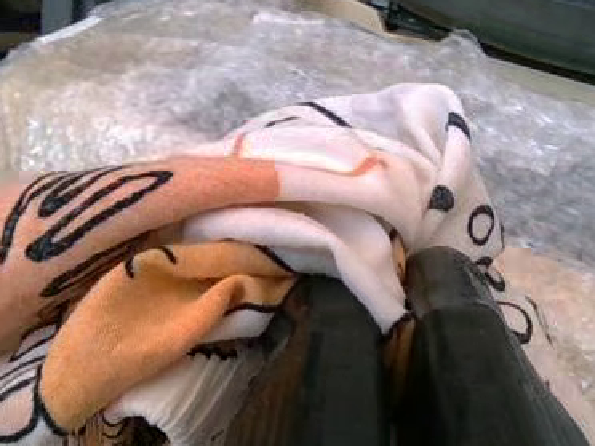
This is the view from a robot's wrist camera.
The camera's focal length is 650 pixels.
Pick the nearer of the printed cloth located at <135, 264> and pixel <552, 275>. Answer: The printed cloth located at <135, 264>
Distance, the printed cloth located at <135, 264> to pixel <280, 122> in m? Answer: 0.039 metres
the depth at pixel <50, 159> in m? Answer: 0.293 metres
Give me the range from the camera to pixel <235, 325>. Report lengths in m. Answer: 0.078 metres
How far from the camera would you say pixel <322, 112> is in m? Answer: 0.113 metres
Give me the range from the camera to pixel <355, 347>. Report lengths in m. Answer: 0.067 metres
